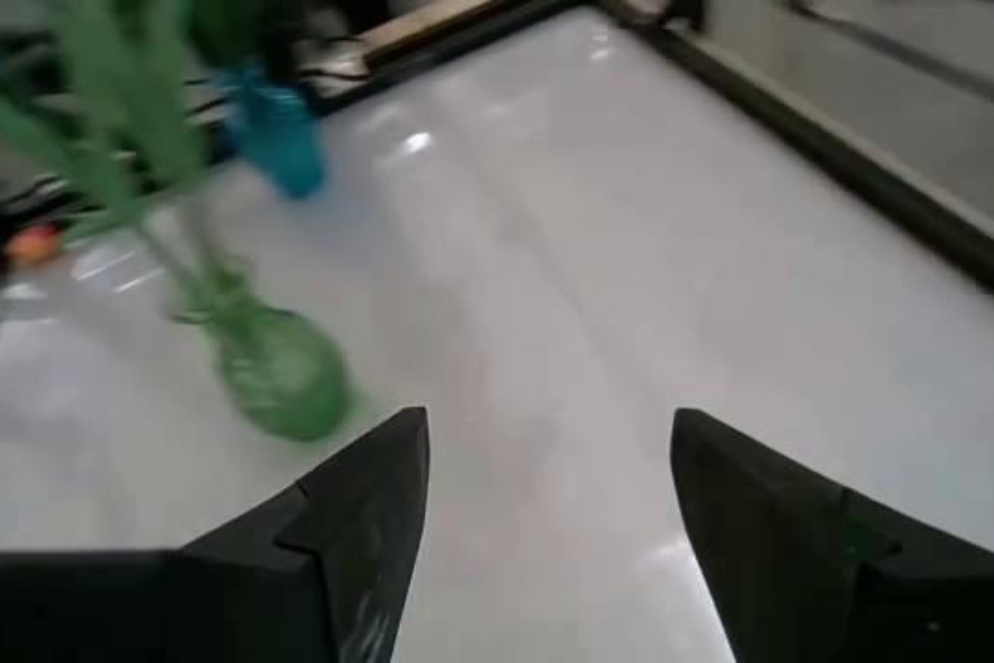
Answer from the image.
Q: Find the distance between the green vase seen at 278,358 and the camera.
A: 36.5 centimetres
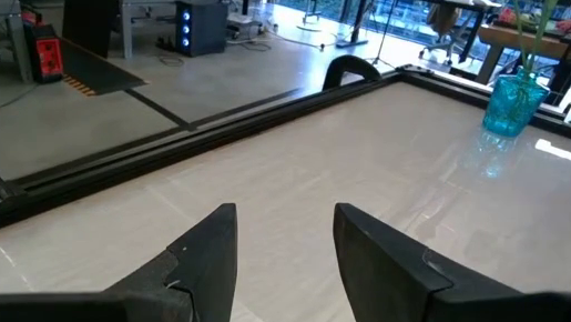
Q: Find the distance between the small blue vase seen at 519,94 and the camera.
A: 52.0 centimetres
